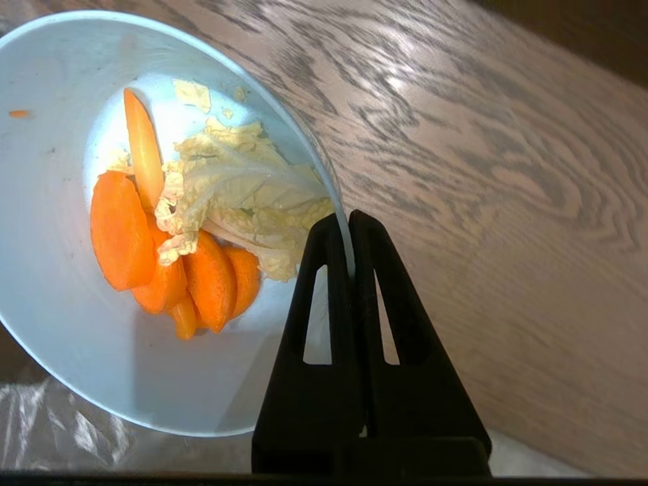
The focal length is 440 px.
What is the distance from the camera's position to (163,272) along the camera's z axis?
141mm

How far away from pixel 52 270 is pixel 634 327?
0.625 m

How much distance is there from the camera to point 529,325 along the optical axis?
0.544 meters

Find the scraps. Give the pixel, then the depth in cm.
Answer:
(175,244), 13.7 cm

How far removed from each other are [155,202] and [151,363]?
0.197 ft

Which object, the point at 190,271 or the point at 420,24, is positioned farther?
the point at 420,24

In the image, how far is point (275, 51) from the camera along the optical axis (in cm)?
48.0

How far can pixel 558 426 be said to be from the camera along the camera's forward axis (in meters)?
0.580

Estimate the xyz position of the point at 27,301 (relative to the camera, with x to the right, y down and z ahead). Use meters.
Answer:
(-0.096, 0.019, 0.137)

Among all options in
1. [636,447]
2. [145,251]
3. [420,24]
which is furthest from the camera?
[636,447]

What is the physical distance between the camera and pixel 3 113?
0.374 feet

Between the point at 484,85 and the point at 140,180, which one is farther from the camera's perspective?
the point at 484,85

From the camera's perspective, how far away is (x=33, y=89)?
113 mm

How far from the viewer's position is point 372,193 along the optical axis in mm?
513

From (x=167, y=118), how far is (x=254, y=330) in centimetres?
8.3

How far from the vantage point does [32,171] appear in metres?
0.134

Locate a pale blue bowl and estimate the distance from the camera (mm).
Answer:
(13, 203), 133 mm

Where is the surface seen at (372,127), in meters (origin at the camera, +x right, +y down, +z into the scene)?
(0.054, -0.131, 0.495)
